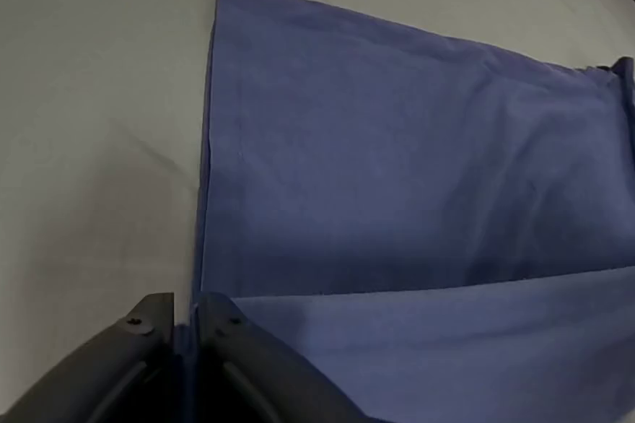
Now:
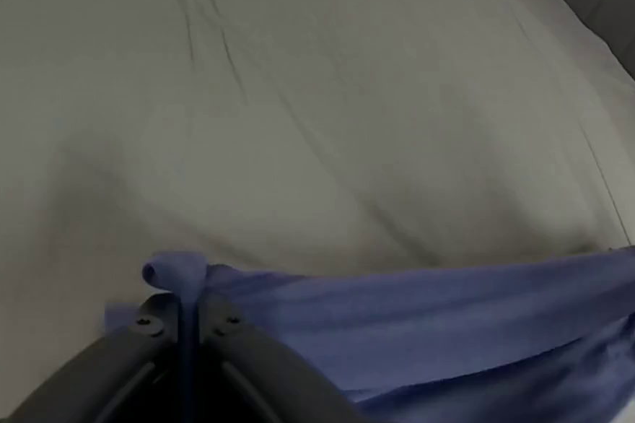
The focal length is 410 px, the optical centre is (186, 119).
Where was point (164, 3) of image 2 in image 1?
out of view
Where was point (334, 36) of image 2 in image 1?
[447, 43]
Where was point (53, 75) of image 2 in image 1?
[129, 73]
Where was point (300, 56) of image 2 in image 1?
[416, 66]
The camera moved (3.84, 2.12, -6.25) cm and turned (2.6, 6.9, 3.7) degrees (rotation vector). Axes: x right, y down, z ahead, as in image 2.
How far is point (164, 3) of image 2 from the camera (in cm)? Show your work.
Match in image 1: out of view, so can't triangulate
Depth: about 41.4 cm
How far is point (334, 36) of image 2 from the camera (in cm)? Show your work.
Match in image 1: (447, 43)
Lens distortion: too large to triangulate
Depth: about 43.2 cm
